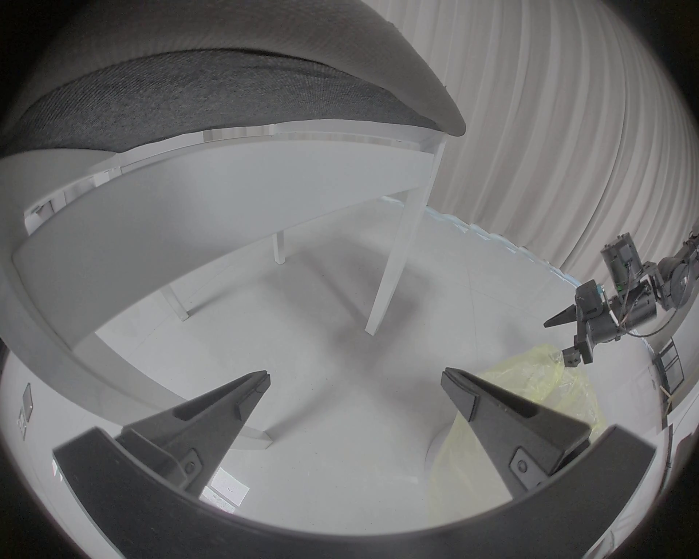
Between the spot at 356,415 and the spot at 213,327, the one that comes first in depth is the spot at 356,415.
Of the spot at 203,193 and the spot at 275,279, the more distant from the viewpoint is the spot at 275,279.
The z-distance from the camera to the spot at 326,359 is 39.3 cm.
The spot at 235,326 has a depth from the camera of 41.1 cm.
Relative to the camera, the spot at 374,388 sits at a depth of 35.7 cm.
